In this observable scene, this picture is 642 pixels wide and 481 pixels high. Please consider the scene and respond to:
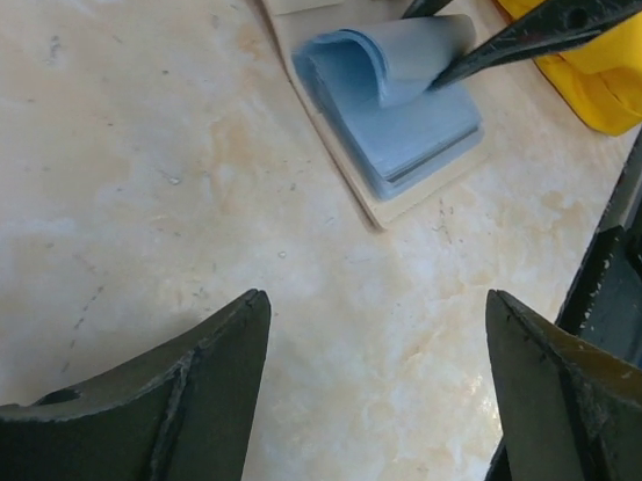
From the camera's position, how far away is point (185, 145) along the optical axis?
17.9cm

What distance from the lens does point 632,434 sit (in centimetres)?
5.9

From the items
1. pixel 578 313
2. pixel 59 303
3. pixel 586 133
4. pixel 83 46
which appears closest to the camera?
pixel 59 303

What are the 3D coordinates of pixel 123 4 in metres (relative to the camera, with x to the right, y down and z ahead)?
(-0.068, -0.082, 0.181)

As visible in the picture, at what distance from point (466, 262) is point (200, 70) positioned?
14.9 centimetres

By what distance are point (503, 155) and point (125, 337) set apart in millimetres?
230

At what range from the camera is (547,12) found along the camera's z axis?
18.4cm

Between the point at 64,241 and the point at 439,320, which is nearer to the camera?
the point at 64,241

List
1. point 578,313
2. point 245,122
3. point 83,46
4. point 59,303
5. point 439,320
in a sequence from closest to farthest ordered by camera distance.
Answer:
point 59,303 → point 83,46 → point 245,122 → point 439,320 → point 578,313

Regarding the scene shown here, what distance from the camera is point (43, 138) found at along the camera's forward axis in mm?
155

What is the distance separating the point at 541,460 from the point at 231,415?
2.57 inches

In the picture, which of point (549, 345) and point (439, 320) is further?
point (439, 320)

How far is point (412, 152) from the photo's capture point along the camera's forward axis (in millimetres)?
229

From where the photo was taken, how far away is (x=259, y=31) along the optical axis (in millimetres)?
211

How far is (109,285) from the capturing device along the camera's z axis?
15.4 cm

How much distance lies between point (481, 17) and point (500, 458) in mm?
267

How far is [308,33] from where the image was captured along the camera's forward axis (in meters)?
0.23

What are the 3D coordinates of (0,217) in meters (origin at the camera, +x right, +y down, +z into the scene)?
(-0.086, -0.006, 0.144)

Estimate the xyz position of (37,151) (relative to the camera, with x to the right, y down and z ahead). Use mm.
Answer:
(-81, -26, 153)

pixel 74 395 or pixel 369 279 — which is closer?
pixel 74 395

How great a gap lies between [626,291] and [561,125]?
0.13 metres

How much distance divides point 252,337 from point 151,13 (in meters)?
0.13

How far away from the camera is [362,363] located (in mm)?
195
